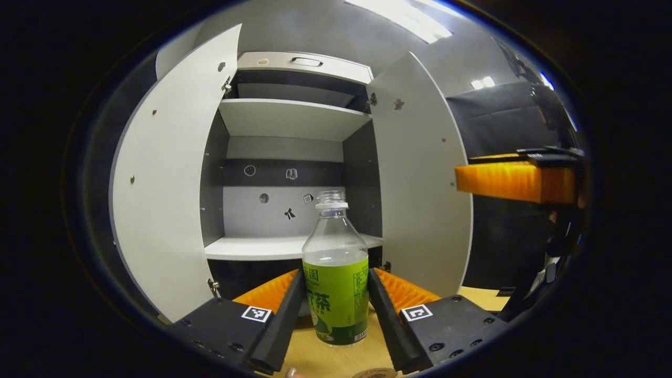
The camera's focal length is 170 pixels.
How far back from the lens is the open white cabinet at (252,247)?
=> 38.2 centimetres
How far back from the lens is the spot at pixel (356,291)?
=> 10.9 centimetres
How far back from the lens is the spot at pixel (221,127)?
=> 41.8 centimetres
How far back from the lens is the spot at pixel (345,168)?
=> 70.8 centimetres
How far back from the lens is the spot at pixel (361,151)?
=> 58.6 centimetres
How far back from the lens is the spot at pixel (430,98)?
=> 27.2 centimetres
